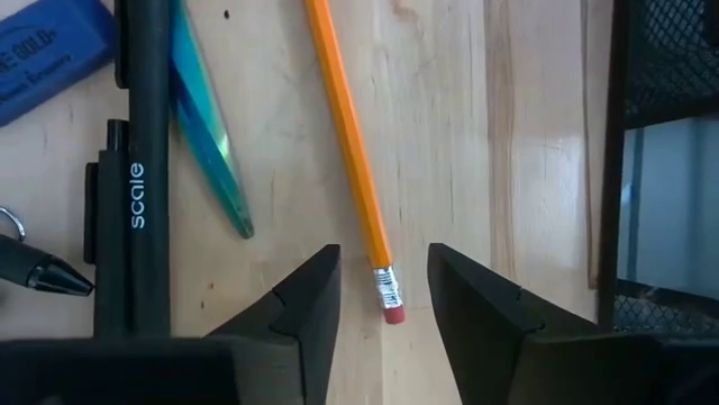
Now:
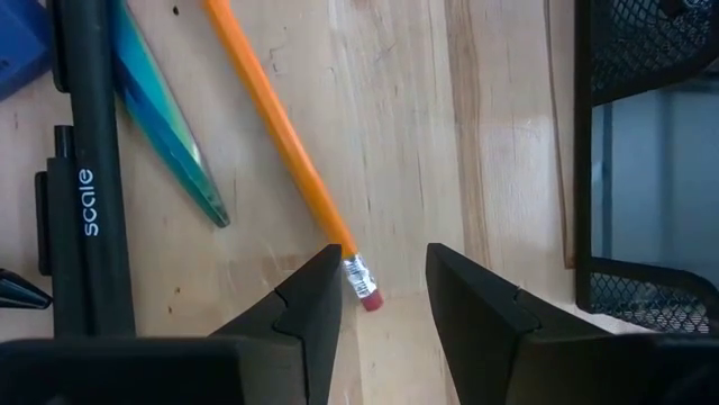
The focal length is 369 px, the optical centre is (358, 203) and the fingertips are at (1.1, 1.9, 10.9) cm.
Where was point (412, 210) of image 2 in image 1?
[442, 223]
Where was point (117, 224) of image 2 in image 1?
[162, 218]
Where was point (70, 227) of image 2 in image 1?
[117, 219]
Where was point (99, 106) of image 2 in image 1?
[155, 103]
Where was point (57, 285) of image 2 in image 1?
[100, 274]
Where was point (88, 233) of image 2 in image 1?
[134, 225]
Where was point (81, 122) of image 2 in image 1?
[137, 117]
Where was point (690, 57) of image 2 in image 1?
out of view
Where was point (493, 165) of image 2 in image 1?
[523, 182]
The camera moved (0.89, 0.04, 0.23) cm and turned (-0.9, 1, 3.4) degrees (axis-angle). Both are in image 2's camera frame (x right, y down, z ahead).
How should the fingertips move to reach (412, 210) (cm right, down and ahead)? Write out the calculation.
Match in image 1: (442, 223)
Lens distortion: small
Corrected for the turn = (442, 223) rotated by (0.9, -1, -3.4) degrees = (436, 212)
Shift in x = 436 - 412 = 24 px
Pixels from centre = 436 - 358 = 78 px
Depth = (focal length · move right - pixels from centre · move ahead) / shift = (369 · 0.89 - 78 · 0.23) / 24 = (328.41 - 17.94) / 24 = 310.47 / 24 = 12.9 cm
Right of the camera = (x - centre x) · depth / focal length = (412 - 358) · 12.9 / 369 = 1.9 cm
Down from the camera = (y - centre y) · depth / focal length = (210 - 203) · 12.9 / 369 = 0.2 cm
From the fingertips = (right, down, depth) - fingertips = (1.9, 0.2, 12.9) - (1.1, 1.9, 10.9) = (0.8, -1.7, 2.0) cm
Between the fingers? no
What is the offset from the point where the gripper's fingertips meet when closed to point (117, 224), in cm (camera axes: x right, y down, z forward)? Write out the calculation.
Match in image 1: (162, 218)
Lens distortion: small
Corrected for the turn = (162, 218) rotated by (0.9, -1, -3.4) degrees = (155, 224)
Shift in x = 155 - 117 = 38 px
Pixels from centre = 155 - 358 = -203 px
Depth = (focal length · move right - pixels from centre · move ahead) / shift = (369 · 0.89 - (-203) · 0.23) / 38 = (328.41 - (-46.69)) / 38 = 375.1 / 38 = 9.9 cm
Right of the camera = (x - centre x) · depth / focal length = (117 - 358) · 9.9 / 369 = -6.5 cm
Down from the camera = (y - centre y) · depth / focal length = (224 - 203) · 9.9 / 369 = 0.6 cm
From the fingertips = (right, down, depth) - fingertips = (-6.5, 0.6, 9.9) - (1.1, 1.9, 10.9) = (-7.6, -1.3, -1.0) cm
Between the fingers? no
